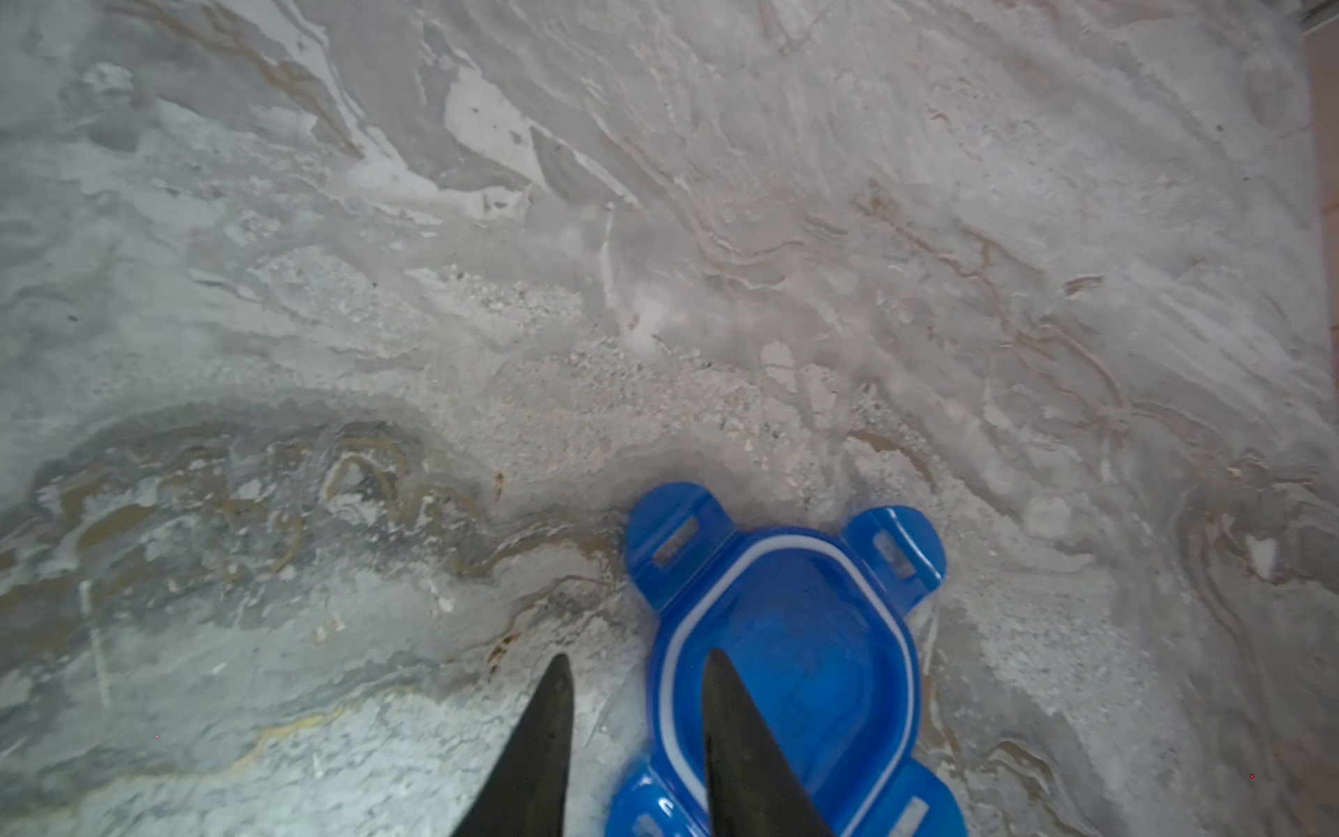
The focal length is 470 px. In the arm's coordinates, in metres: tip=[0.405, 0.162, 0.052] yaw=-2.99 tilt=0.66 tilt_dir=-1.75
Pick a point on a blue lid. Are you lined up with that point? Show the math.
Blue lid: at (802, 600)
Spot straight below the gripper: (611, 625)
Gap right in the picture ≈ 0.059 m
Gap up in the picture ≈ 0.004 m
Picture right, in the arm's axes = (cos(yaw), sin(yaw)) = (cos(-2.99), sin(-2.99)) = (-0.989, -0.151)
Picture up, in the arm's axes = (-sin(yaw), cos(yaw)) = (0.151, -0.989)
Move = gap right × picture right + gap up × picture up = 0.059 × (-0.989, -0.151) + 0.004 × (0.151, -0.989) = (-0.058, -0.013) m
New position = tip + move = (0.405, 0.162) + (-0.058, -0.013) = (0.347, 0.149) m
Distance to move = √((-0.058)² + (-0.013)²) = 0.059 m
Lined up (within 0.02 m)? 0.059 ≥ 0.02, so no
